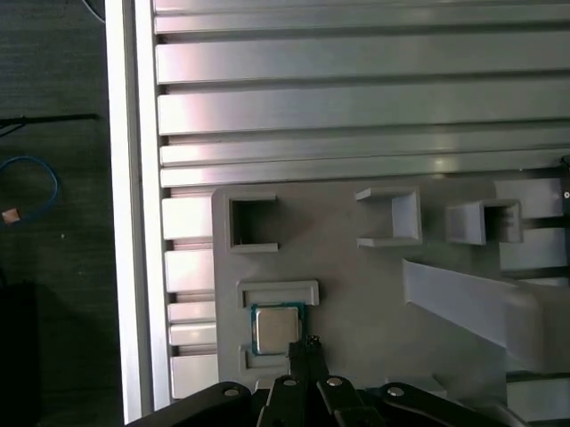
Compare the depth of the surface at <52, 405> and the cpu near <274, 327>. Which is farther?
The surface at <52, 405>.

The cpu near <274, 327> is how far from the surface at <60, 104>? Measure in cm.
120.5 centimeters.

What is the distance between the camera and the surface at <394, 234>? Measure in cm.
26.4 centimeters.

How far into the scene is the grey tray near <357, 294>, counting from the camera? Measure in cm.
26.4 centimeters.

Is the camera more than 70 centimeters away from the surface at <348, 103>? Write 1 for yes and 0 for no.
0

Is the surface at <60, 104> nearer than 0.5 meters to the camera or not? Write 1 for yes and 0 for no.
0

